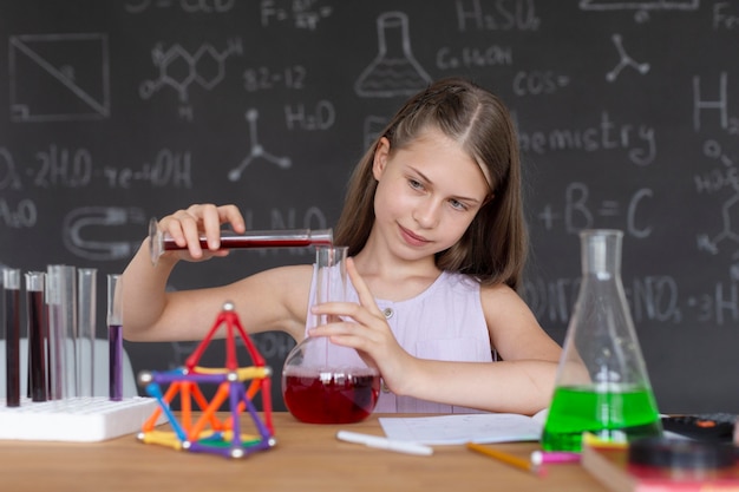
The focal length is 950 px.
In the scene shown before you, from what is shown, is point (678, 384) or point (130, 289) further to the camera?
point (678, 384)

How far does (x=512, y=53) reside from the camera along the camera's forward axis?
3.11 m

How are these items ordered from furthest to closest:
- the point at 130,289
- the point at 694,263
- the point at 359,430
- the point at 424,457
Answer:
the point at 694,263, the point at 130,289, the point at 359,430, the point at 424,457

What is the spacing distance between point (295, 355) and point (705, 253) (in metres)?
2.29

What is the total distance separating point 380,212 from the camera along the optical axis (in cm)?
171

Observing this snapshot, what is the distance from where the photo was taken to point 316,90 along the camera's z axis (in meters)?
3.14

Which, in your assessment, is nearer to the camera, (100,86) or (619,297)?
(619,297)

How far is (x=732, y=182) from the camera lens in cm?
307

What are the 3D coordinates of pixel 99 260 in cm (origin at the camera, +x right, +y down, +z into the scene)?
(-89, 5, 315)

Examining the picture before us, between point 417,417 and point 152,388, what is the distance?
14.5 inches

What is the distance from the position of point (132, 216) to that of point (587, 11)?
5.38 ft

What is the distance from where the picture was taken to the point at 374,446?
0.90 metres

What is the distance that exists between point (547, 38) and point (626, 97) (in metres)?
0.32

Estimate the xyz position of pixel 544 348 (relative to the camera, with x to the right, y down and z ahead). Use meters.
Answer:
(0.30, 0.18, 1.64)

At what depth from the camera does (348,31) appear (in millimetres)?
3148

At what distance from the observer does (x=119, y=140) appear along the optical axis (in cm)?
316

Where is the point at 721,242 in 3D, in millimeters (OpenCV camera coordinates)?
(1130, -11, 3051)

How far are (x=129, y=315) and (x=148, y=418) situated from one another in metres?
0.67

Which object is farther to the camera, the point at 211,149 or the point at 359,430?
the point at 211,149

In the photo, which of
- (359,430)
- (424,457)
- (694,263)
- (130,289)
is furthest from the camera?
(694,263)

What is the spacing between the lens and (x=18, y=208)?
3.17 meters

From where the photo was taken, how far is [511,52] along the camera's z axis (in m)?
3.11

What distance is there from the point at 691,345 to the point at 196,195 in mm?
1681
